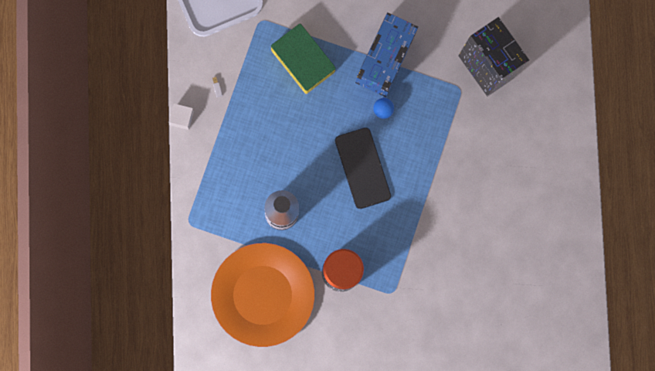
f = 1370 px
In camera coordinates, the point at 269,335 has a depth of eight feet.
Relative to the camera, the point at 394,5 sits at a depth of nine feet.
The vector from the bottle at 281,209 to the ball at 383,108 has a length of one foot.
From the look of it, the ball at 383,108 is nine feet from the camera.
Measured from the camera, the sponge at 303,58 is nine feet away.
The bottle at 281,209 appears at a camera distance of eight feet.
